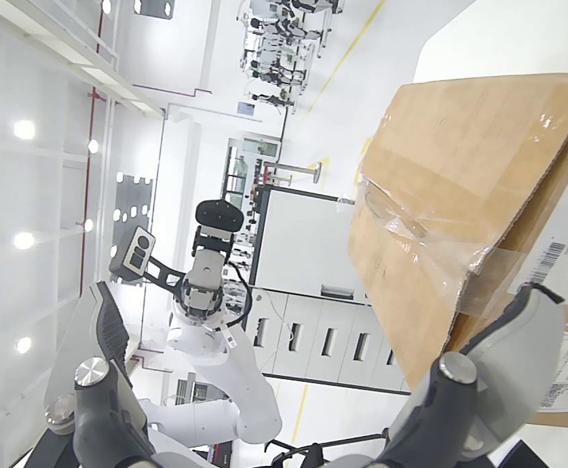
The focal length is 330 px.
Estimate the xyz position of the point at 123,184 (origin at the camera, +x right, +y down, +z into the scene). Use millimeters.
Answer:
(-2968, -861, 6103)

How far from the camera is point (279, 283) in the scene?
110.0 centimetres

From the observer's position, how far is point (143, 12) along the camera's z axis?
18.706 ft

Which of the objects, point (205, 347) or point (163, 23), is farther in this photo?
point (163, 23)

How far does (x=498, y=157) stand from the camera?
221 mm

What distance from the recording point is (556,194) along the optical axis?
187 mm

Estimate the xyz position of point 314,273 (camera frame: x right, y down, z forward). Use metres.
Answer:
(0.107, 0.142, 1.108)

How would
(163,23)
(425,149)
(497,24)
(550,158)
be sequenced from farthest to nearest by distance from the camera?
(163,23)
(497,24)
(425,149)
(550,158)

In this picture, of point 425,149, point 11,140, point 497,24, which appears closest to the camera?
point 425,149

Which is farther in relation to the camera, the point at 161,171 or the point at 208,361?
the point at 161,171

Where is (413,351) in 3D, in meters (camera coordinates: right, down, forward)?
(0.101, 0.093, 0.257)

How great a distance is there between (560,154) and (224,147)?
6.046 m

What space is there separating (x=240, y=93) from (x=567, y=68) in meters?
5.954

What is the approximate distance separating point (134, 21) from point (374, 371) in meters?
6.857

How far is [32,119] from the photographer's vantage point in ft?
14.714

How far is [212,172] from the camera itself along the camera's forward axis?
19.605 ft

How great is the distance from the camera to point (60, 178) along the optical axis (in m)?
5.129

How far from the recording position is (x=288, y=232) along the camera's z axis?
108.8cm

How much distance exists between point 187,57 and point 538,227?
21.813 feet

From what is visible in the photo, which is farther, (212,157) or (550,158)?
(212,157)

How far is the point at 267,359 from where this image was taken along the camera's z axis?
1103mm

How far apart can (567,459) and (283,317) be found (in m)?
0.850

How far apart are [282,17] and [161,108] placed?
103.28 inches
